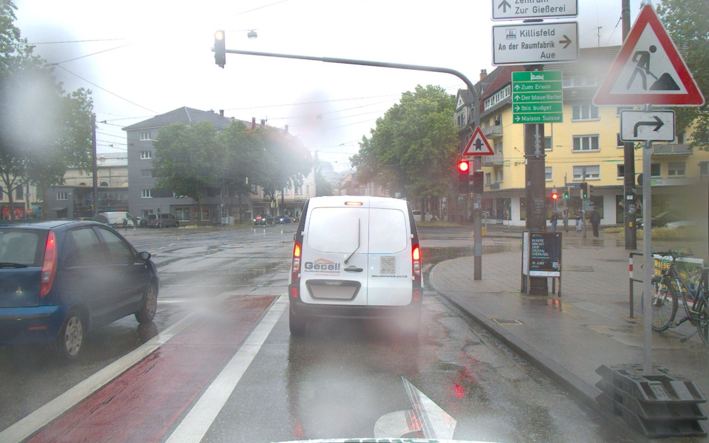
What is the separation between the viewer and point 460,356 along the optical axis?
23.6ft

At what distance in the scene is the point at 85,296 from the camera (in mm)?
6405

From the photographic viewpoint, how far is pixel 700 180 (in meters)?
54.1

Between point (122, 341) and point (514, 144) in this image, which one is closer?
point (122, 341)

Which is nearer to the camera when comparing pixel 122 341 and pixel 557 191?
pixel 122 341

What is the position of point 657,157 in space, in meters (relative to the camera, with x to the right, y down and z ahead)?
(27.30, -5.27, 54.71)

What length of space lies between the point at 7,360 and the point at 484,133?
39.7 ft

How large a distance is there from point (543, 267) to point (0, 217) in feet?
31.6

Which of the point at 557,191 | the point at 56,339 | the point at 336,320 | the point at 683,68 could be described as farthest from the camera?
the point at 557,191

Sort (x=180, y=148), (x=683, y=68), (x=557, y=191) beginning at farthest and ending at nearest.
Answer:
1. (x=180, y=148)
2. (x=557, y=191)
3. (x=683, y=68)

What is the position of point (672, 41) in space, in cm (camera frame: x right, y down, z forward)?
(228, -123, 436)

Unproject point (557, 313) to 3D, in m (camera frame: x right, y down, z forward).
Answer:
(3.99, 1.85, 12.09)

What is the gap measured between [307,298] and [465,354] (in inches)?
79.8

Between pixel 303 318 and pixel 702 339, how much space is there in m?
4.99

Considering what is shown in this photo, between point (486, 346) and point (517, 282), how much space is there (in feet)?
26.2

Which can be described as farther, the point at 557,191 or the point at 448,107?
the point at 557,191

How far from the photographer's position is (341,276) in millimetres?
7387

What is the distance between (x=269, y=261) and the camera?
7.40 metres

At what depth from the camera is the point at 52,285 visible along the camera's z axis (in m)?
6.00

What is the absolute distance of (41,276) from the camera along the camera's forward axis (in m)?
5.95

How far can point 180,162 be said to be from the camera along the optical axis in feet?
252

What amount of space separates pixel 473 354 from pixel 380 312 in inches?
48.0

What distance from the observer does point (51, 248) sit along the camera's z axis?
20.3 ft
